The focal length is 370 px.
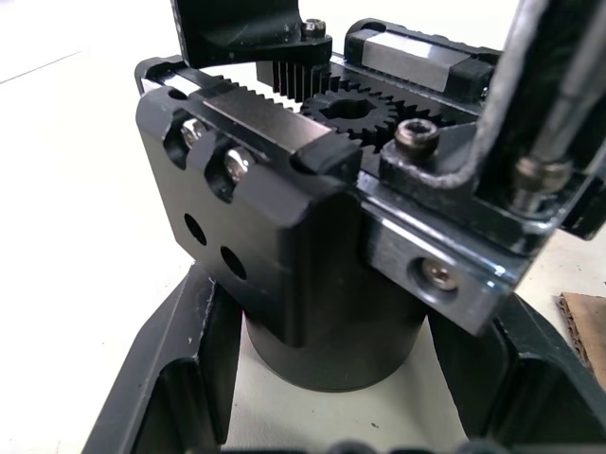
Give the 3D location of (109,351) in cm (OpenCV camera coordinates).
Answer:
(-4.9, 3.2, 9.4)

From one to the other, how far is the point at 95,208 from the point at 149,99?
3.58 inches

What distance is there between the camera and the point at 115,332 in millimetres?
98

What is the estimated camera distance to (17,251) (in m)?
0.119

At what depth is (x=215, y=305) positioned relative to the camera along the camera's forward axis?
0.064m

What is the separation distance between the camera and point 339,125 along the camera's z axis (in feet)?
0.197

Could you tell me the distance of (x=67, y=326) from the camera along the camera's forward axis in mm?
99

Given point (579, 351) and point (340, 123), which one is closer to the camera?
point (340, 123)

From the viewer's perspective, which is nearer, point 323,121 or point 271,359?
point 323,121

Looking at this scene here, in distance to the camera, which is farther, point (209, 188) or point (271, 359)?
point (271, 359)

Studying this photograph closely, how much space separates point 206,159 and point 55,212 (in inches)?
4.35

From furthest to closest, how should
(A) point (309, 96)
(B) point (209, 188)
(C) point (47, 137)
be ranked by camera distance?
(C) point (47, 137) → (A) point (309, 96) → (B) point (209, 188)

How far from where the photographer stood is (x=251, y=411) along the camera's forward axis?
8.6 cm

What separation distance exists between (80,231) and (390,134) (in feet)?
0.363

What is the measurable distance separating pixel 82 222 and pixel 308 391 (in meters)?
0.095

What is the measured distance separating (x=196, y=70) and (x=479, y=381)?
0.075 m

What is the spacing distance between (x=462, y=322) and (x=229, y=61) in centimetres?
5.9

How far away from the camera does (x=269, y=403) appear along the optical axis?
0.288 ft

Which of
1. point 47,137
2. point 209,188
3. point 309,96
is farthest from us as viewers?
point 47,137

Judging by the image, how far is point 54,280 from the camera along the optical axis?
0.110 m

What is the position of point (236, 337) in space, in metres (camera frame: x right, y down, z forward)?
(-0.013, 0.022, 0.074)

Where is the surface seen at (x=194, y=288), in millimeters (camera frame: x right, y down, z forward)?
(-20, 12, 67)

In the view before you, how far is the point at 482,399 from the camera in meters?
0.064
